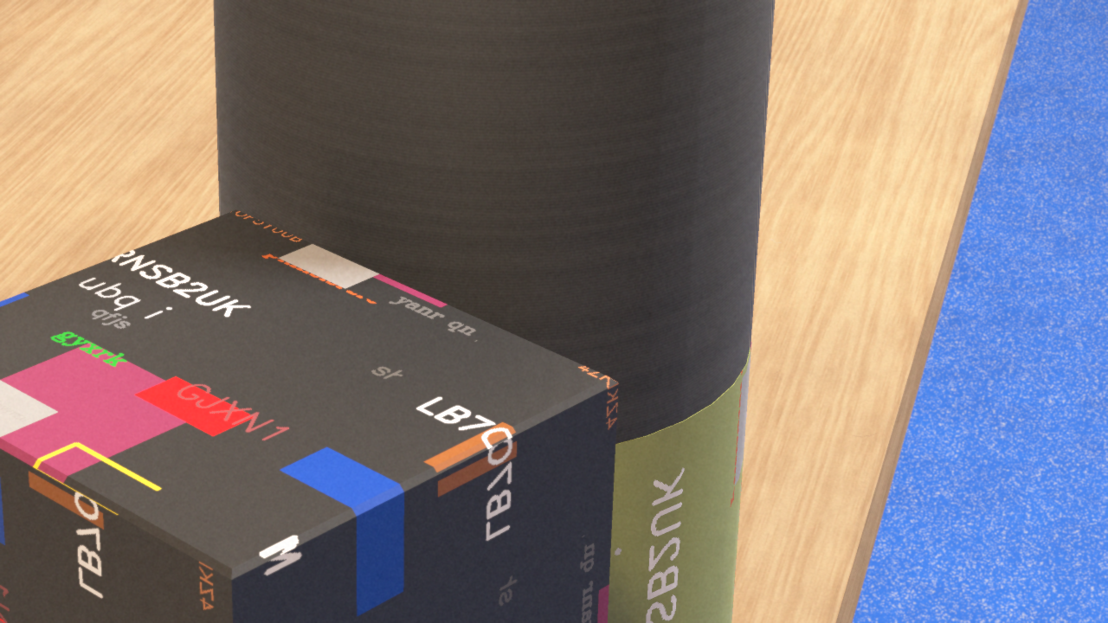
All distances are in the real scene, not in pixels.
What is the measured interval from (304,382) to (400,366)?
0.013 m

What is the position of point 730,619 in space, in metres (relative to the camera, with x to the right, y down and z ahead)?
(0.030, 0.053, 0.474)

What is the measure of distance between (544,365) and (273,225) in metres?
0.072

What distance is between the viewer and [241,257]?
38.7 centimetres

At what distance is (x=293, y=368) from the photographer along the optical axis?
1.174 ft

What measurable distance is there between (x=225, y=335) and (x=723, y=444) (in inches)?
4.24

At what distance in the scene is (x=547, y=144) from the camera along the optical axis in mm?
396

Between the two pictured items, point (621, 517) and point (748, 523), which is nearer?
point (621, 517)

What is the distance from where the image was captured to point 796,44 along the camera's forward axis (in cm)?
100.6

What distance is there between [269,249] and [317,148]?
0.021 metres

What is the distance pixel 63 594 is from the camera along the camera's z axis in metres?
0.339

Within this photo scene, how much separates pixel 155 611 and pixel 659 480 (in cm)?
12.4

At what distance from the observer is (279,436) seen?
0.342 metres

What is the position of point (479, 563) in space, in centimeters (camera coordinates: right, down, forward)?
(-0.9, 3.2, 34.9)

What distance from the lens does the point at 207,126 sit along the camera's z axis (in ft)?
3.023

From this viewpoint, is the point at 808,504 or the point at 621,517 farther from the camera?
the point at 808,504

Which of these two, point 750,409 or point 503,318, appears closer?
point 503,318

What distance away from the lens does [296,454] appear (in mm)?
338

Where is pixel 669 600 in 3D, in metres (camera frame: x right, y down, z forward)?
(0.019, 0.047, 0.445)

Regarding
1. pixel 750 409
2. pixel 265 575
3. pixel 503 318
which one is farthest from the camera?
pixel 750 409

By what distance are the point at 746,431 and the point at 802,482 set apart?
3.0 cm

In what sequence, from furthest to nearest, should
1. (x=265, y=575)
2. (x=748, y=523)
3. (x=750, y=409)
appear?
(x=750, y=409)
(x=748, y=523)
(x=265, y=575)

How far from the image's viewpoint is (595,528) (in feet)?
1.200
